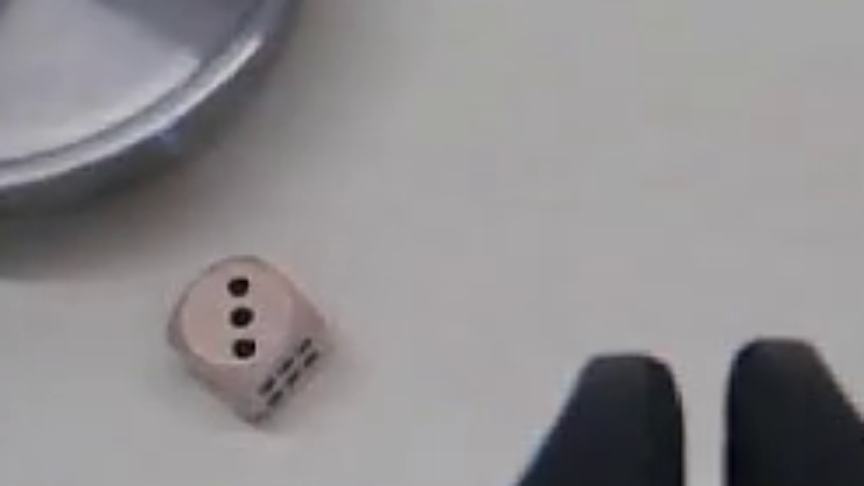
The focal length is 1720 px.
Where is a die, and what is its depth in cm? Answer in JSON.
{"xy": [243, 326], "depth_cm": 43.0}
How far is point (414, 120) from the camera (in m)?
0.478
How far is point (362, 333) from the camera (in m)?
0.450
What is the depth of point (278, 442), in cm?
43.8
